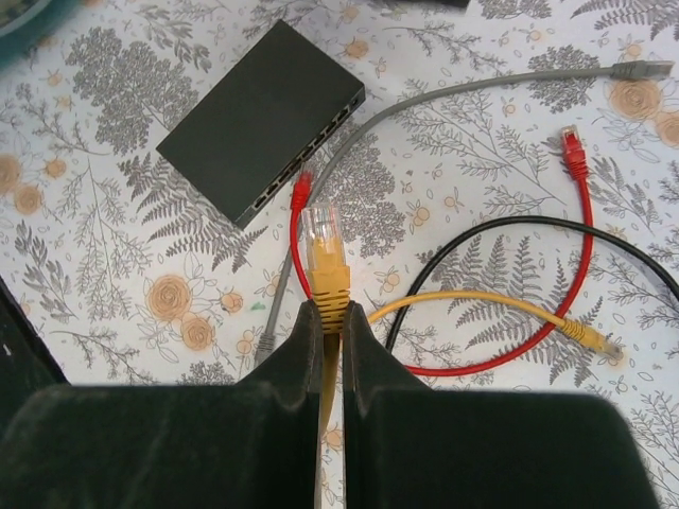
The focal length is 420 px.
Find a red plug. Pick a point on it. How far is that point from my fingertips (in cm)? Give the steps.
Where the fingertips would meet: at (336, 312), depth ≈ 14.9 cm
Red plug: at (574, 153), depth ≈ 32.6 cm
Ahead = object depth - fingertip depth = 32.6 - 14.9 = 17.7 cm
Right of the fingertips ≈ 18.6 cm
Down from the fingertips ≈ -10.3 cm
Straight-line distance = √(ahead² + right² + down²) = √(17.7² + 18.6² + (-10.3)²) = 27.7 cm
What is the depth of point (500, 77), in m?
0.350
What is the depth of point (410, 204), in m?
0.349
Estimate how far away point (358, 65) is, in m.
0.374
